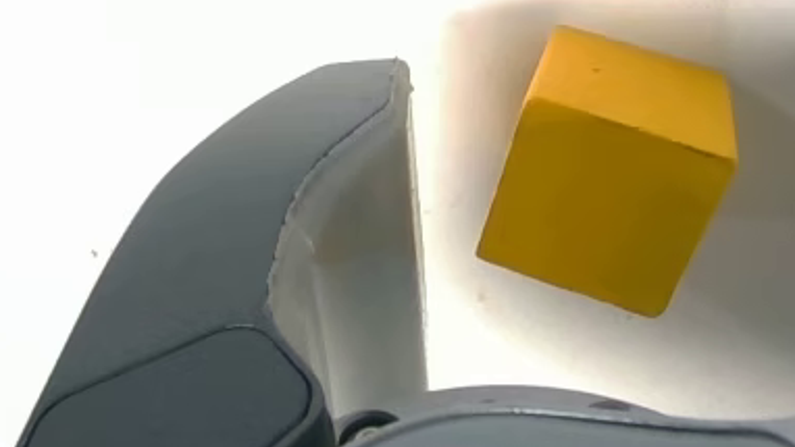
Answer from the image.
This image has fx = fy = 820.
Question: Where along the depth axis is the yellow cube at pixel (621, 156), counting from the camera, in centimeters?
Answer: 15.2 centimeters

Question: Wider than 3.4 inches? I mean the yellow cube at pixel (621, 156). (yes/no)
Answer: no

